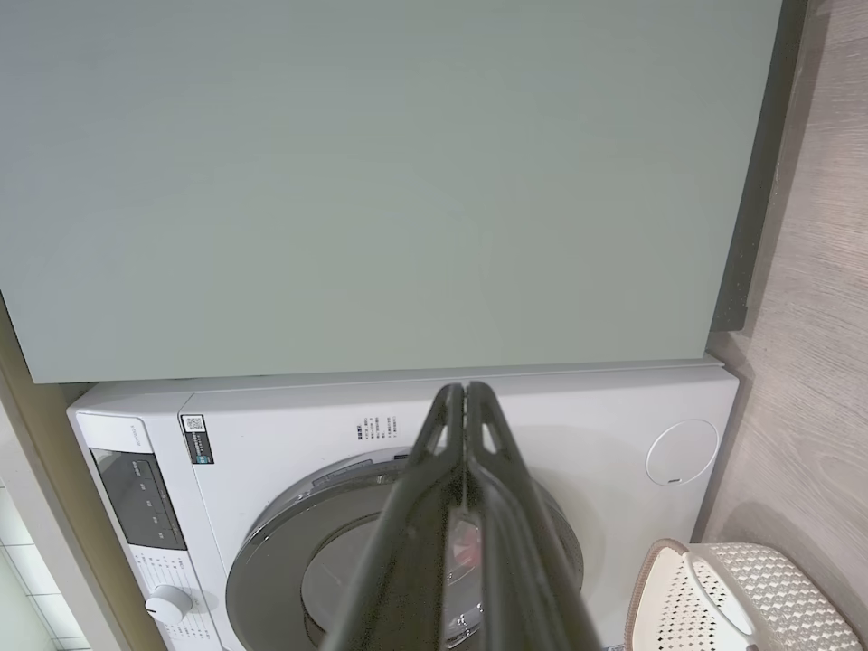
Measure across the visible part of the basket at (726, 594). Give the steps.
Physical size ≈ 24.4 cm
Endpoints: (633, 594), (823, 594)
Size in the image = 823 − 633 = 190 px
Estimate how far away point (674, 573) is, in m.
0.639
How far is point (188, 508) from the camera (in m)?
0.558
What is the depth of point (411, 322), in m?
0.517
